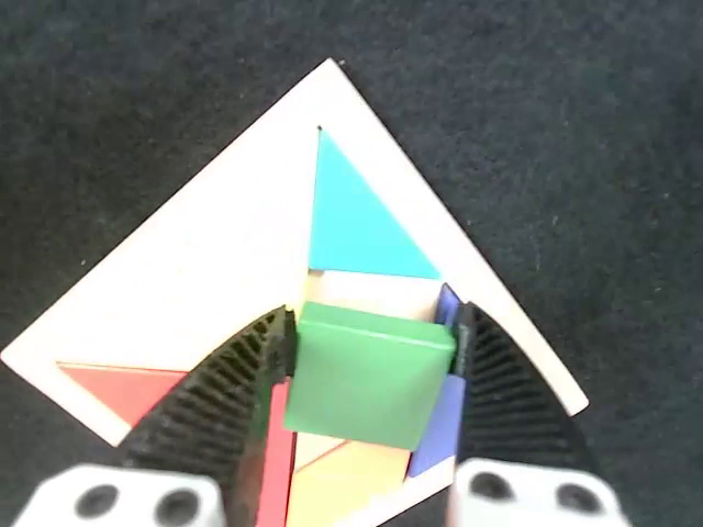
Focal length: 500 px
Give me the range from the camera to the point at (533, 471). ~7.9 cm
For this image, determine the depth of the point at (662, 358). ~15.6 cm
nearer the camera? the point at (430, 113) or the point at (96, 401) the point at (430, 113)
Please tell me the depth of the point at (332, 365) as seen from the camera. ~12.6 cm
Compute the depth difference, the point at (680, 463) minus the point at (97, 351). ~2.7 cm
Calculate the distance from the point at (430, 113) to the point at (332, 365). ~6.8 cm
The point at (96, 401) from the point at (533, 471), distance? ~13.1 cm
